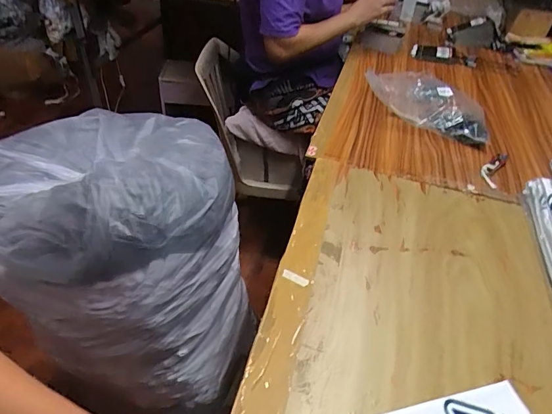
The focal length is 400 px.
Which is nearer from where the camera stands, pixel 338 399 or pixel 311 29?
pixel 338 399

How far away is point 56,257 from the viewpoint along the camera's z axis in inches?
25.65

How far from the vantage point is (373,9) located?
1.08 m

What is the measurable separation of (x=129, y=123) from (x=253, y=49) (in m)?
0.38

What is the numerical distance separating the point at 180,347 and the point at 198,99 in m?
1.56

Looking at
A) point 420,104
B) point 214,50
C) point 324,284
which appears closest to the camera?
point 324,284

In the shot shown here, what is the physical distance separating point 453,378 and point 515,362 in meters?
0.08

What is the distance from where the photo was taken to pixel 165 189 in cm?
68.6

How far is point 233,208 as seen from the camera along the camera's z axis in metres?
0.90

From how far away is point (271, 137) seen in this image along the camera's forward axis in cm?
127.2

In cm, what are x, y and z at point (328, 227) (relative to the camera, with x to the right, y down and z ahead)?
(7.6, 3.0, 57.1)

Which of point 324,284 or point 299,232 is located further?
point 299,232

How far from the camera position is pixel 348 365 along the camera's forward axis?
428 mm

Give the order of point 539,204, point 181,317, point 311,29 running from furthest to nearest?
point 311,29 > point 181,317 > point 539,204

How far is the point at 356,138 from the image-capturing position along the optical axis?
0.79 meters

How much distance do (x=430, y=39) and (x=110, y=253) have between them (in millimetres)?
1196

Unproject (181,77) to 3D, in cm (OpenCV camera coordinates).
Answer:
(-48.0, -65.5, 201.8)

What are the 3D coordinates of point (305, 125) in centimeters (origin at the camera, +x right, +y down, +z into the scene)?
(9.1, -24.6, 121.3)

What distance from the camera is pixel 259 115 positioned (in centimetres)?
129.3

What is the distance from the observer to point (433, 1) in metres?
1.43

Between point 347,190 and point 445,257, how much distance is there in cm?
17.5

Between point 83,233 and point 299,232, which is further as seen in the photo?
point 83,233

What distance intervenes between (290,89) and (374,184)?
60.3cm
